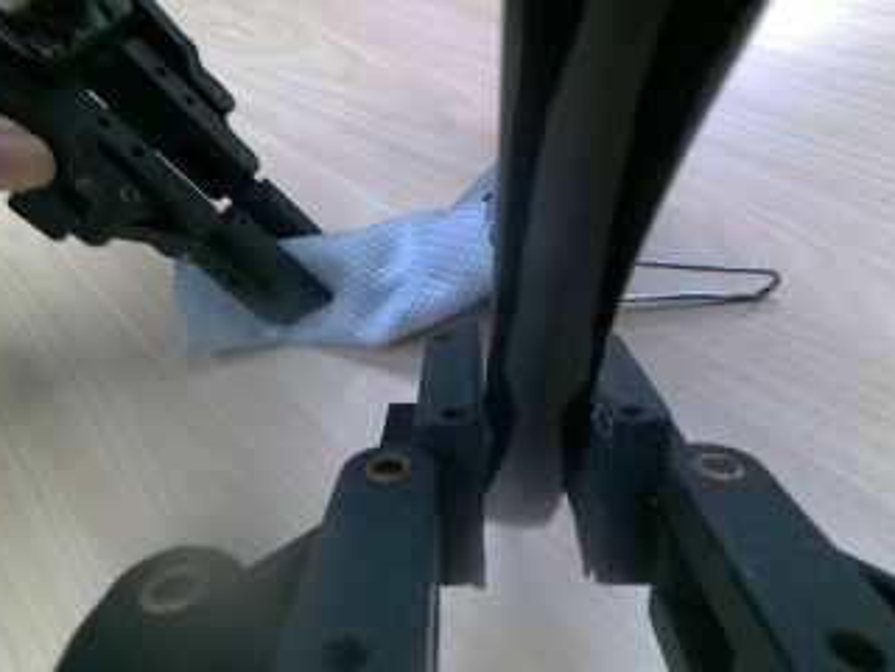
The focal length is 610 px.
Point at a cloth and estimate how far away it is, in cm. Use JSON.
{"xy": [404, 270], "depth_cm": 19.5}
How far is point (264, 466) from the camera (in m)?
0.18
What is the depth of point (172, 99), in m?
0.18
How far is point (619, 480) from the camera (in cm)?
7.5
